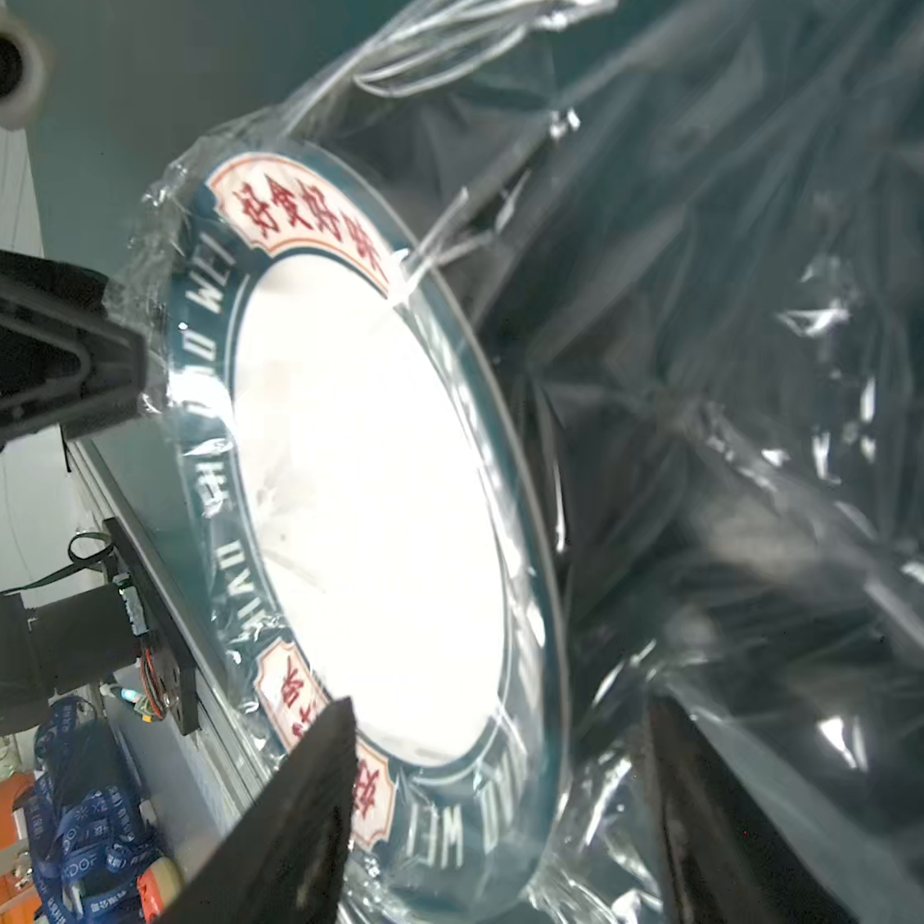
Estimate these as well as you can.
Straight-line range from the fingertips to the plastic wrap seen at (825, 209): 93 mm.
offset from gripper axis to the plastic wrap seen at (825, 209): 44 mm right, 79 mm up.
